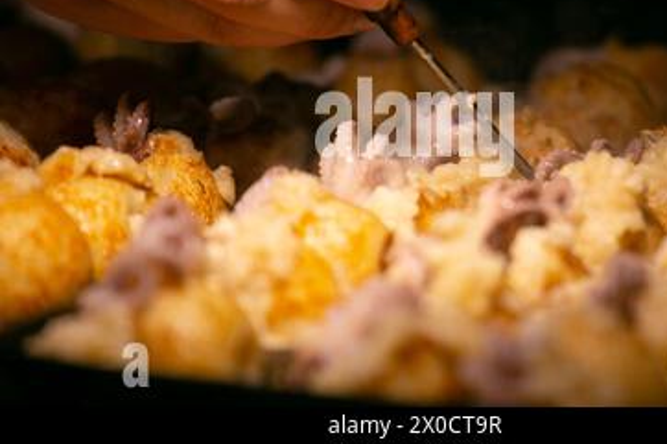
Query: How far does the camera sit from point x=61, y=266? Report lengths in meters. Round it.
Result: That's 0.39 meters.
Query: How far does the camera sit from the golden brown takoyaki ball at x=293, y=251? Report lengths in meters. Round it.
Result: That's 0.37 meters.
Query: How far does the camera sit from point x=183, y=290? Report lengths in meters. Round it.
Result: That's 0.35 meters.
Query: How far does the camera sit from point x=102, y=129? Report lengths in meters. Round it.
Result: That's 0.47 meters.
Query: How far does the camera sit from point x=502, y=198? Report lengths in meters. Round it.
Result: That's 0.38 meters.
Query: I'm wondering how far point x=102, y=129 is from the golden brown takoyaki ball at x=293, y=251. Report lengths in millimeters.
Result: Looks like 117 millimeters.
